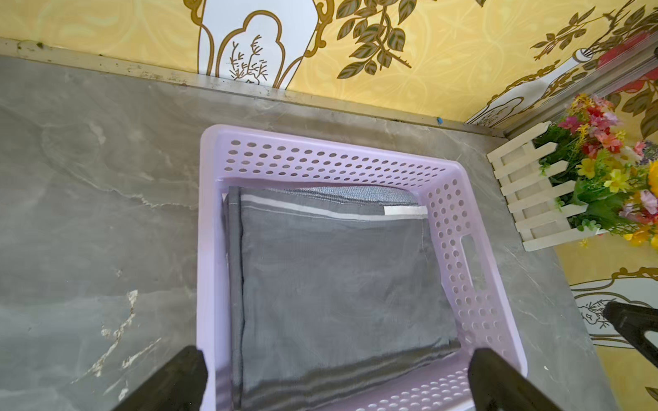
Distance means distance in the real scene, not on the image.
### How far is pixel [428, 123] located from pixel [520, 197]?
9.0 in

### Give me the direct distance from pixel [589, 216] to pixel [565, 285].
6.9 in

### Straight-line distance, pixel [227, 354] to pixel [188, 313]?
2.0 in

### what is distance of pixel [227, 354] to the camera
10.1 in

